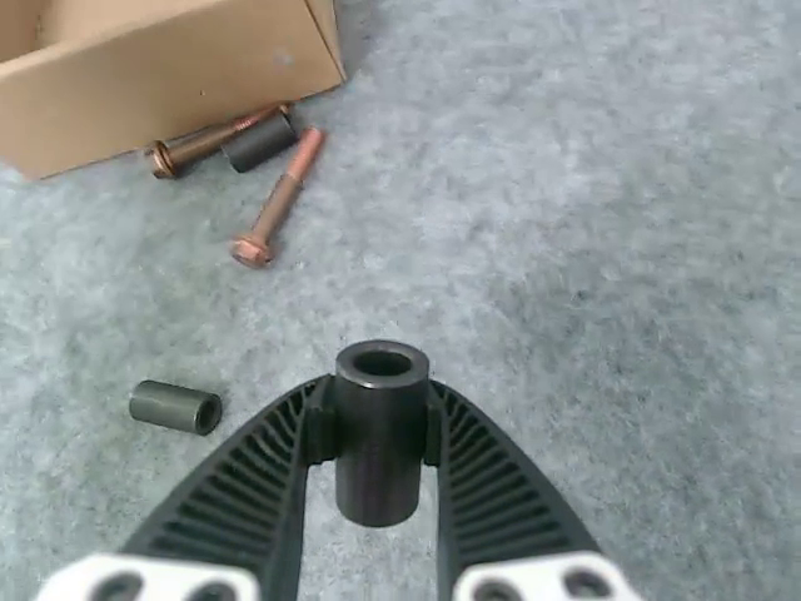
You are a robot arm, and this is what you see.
The loose sleeve at 174,406: how wide?
A: 0.7 inches
B: 1.4 inches
A
Report the longest visible dimension of the loose sleeve at 174,406.
A: 1.1 inches
B: 1.6 inches
B
Which of these is closer to the viewer: the dark sleeve at 378,438 or the loose bolt at 279,197?
A: the dark sleeve
B: the loose bolt
A
